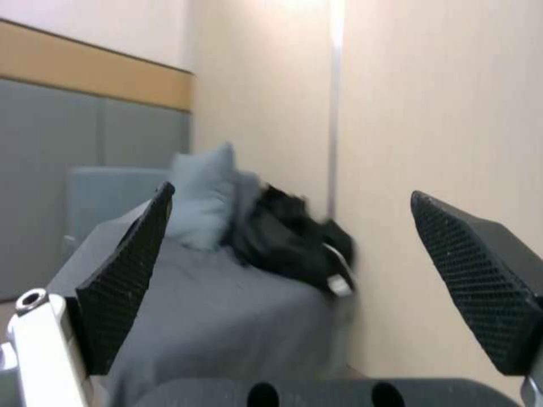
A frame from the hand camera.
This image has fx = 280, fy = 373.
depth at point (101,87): 1700 millimeters.
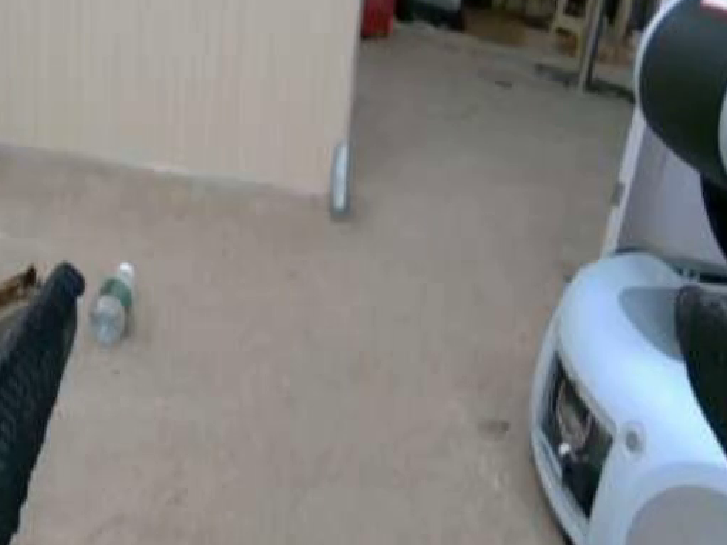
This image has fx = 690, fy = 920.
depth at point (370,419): 1053 millimeters.
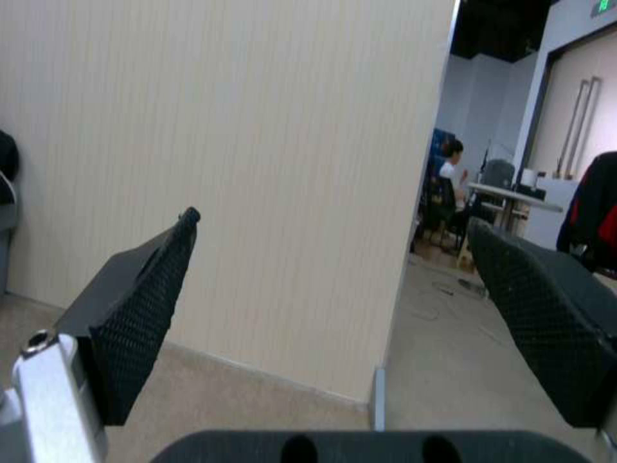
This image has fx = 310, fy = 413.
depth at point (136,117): 924 millimeters.
